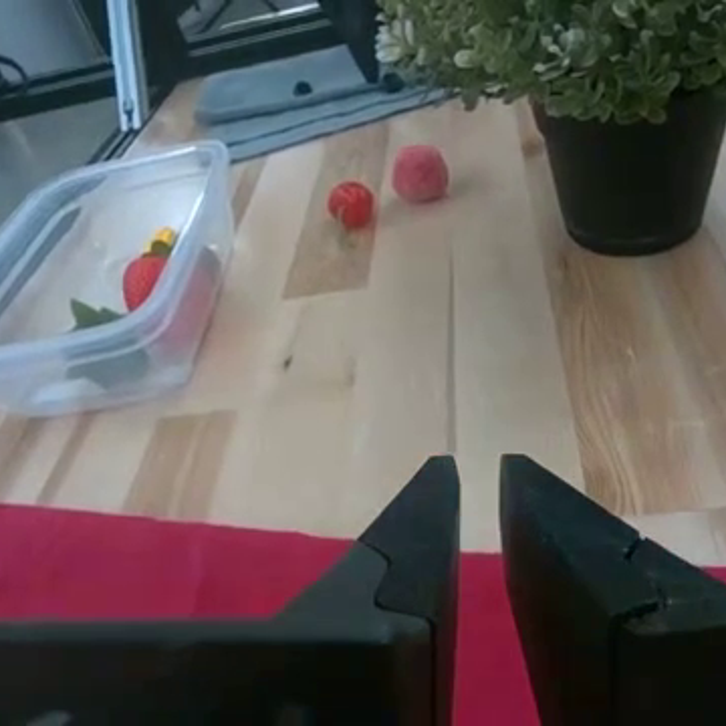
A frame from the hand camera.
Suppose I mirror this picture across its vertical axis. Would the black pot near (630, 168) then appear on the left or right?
Left
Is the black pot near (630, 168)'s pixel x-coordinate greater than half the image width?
Yes
